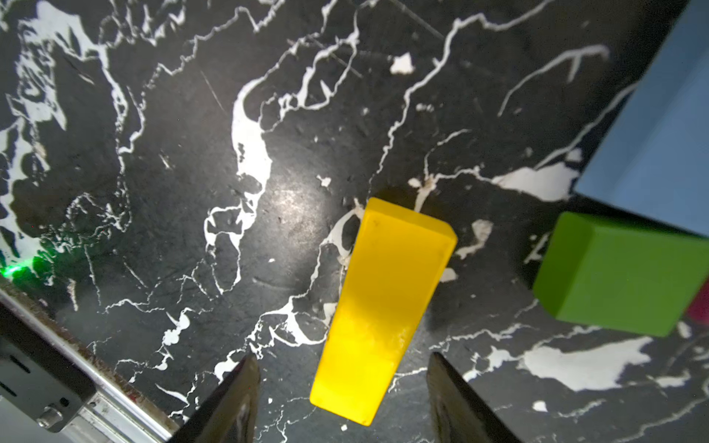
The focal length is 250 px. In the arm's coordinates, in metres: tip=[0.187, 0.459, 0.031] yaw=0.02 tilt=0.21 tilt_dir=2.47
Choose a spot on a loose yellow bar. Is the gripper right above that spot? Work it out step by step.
Loose yellow bar: pixel (384, 299)
Going straight down, the gripper lands at: (347, 358)
Offset right in the picture ≈ 0.014 m
Offset up in the picture ≈ 0.028 m
Picture right, in the arm's axes = (cos(yaw), sin(yaw)) = (cos(0.02), sin(0.02)) = (1.000, 0.020)
Picture up, in the arm's axes = (-sin(yaw), cos(yaw)) = (-0.020, 1.000)
Move = offset right × picture right + offset up × picture up = 0.014 × (1.000, 0.020) + 0.028 × (-0.020, 1.000) = (0.013, 0.028) m
Target = tip + move = (0.187, 0.459) + (0.013, 0.028) = (0.200, 0.487) m
Length of the move = √(0.013² + 0.028²) = 0.031 m
Lined up (within 0.02 m)? 0.031 ≥ 0.02, so no
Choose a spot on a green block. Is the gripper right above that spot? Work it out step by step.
Green block: pixel (622, 275)
Going straight down, the gripper lands at: (347, 358)
Offset right in the picture ≈ 0.079 m
Offset up in the picture ≈ 0.043 m
Picture right, in the arm's axes = (cos(yaw), sin(yaw)) = (cos(0.02), sin(0.02)) = (1.000, 0.020)
Picture up, in the arm's axes = (-sin(yaw), cos(yaw)) = (-0.020, 1.000)
Move = offset right × picture right + offset up × picture up = 0.079 × (1.000, 0.020) + 0.043 × (-0.020, 1.000) = (0.078, 0.045) m
Target = tip + move = (0.187, 0.459) + (0.078, 0.045) = (0.265, 0.504) m
Length of the move = √(0.078² + 0.045²) = 0.090 m
Lined up (within 0.02 m)? 0.090 ≥ 0.02, so no
